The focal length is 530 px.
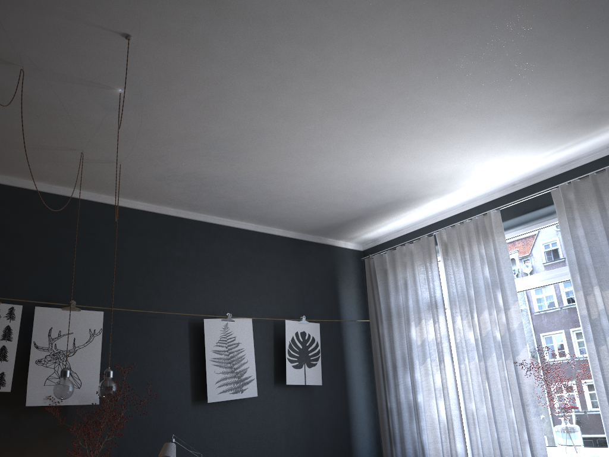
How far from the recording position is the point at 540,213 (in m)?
4.37

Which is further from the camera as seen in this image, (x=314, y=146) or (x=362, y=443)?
(x=362, y=443)

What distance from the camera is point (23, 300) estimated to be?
3521 millimetres

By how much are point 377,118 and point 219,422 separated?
267 centimetres

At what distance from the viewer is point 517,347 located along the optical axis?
4.03m

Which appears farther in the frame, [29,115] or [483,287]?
[483,287]

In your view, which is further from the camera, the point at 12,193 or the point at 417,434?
the point at 417,434

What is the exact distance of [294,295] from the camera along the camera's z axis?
5.08m

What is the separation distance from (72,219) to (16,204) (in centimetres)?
38

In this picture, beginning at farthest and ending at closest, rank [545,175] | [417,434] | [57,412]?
[417,434], [545,175], [57,412]

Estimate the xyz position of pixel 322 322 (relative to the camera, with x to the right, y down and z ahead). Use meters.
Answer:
(0.17, 0.84, 5.20)

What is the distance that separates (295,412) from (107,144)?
2.78 metres

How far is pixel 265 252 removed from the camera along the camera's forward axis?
5019 millimetres

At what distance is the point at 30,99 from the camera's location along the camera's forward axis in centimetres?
291

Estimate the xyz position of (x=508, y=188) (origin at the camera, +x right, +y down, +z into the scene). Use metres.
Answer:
(1.74, -0.41, 4.50)

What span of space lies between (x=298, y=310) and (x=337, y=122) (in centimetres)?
226

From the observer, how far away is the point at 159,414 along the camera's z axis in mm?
3962

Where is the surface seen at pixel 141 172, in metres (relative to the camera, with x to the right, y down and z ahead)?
(-1.18, -0.47, 3.83)

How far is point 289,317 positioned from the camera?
4.97 meters

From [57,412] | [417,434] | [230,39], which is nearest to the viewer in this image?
[230,39]

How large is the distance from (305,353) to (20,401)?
91.6 inches

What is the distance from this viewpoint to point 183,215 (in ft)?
15.0

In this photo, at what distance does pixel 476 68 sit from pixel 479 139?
860 millimetres
